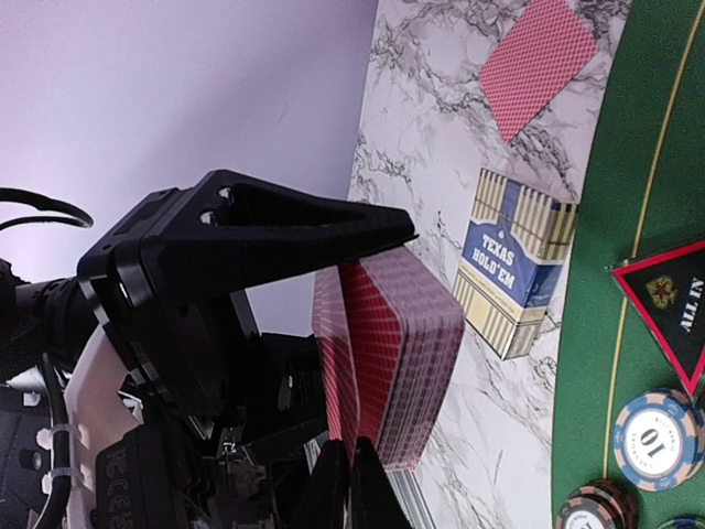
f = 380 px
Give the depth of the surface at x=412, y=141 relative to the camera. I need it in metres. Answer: 0.338 m.
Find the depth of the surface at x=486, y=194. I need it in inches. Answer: 8.1 in.
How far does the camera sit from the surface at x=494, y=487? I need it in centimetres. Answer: 20.9 cm.
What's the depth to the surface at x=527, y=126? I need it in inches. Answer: 7.6 in.
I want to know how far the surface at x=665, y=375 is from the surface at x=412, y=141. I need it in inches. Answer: 11.2 in.
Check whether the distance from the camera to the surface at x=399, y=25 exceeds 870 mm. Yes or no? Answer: No.
